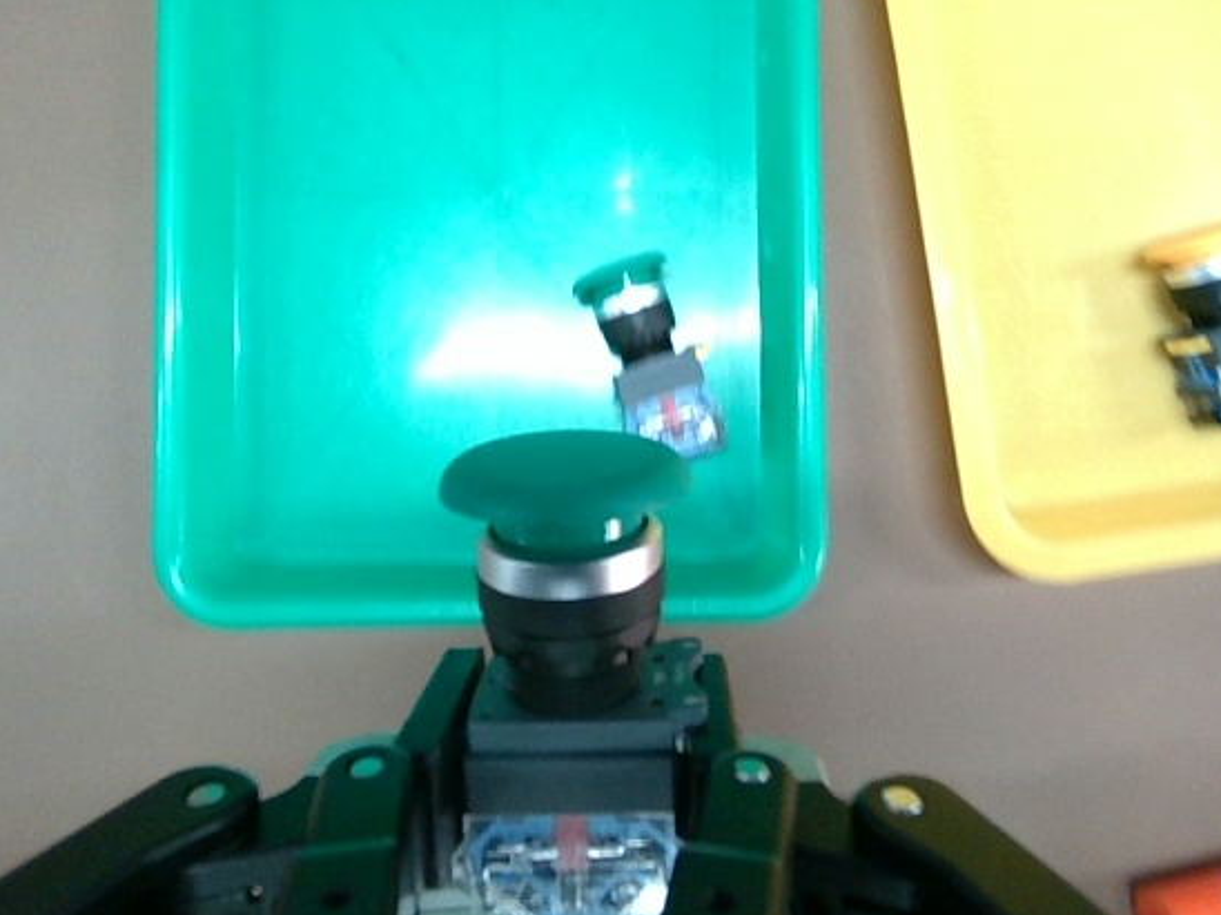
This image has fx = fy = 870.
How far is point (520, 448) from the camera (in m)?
0.149
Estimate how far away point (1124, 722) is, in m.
0.348
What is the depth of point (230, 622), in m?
0.319
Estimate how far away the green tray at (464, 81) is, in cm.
32.6
